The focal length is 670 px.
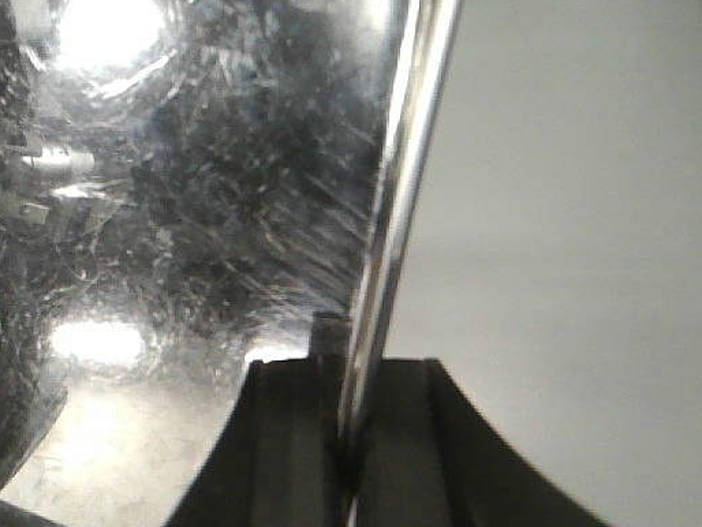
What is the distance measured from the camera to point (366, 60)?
14.6 cm

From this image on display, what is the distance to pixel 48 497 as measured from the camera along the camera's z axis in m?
0.18

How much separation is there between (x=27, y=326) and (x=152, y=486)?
52 millimetres

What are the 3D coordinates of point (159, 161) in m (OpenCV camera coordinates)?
(-0.046, -0.025, 0.161)

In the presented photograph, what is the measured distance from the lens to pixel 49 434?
176 millimetres

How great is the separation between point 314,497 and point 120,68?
11.6 cm

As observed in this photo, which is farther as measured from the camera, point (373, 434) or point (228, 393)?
point (228, 393)

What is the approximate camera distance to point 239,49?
0.15 metres

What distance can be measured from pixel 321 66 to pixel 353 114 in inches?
0.51

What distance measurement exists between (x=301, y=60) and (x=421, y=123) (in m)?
0.03

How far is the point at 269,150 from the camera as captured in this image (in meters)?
0.16

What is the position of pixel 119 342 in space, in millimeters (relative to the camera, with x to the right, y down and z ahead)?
(-58, 20, 170)

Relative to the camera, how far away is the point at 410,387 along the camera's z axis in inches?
3.99

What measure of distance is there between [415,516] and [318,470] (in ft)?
0.04

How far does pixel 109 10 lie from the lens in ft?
0.49

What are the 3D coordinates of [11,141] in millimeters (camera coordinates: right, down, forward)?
(-85, -31, 167)

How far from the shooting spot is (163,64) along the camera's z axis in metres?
0.15

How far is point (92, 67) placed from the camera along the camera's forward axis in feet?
0.51

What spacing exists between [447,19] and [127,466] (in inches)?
5.24

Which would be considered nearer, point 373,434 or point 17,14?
point 373,434
